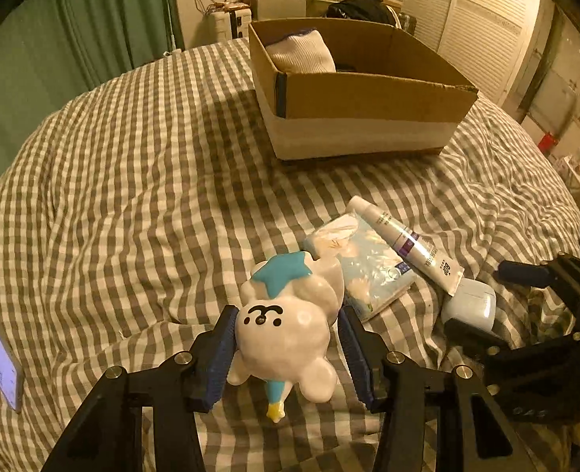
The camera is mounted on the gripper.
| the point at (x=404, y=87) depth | 157 millimeters |
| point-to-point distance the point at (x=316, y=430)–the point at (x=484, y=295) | 160 millimeters |
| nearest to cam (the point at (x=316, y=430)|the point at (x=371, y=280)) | The point at (x=316, y=430) |
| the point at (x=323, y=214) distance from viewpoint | 210 millimeters |
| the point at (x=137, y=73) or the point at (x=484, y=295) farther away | The point at (x=137, y=73) |
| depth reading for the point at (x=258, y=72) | 212 millimeters |
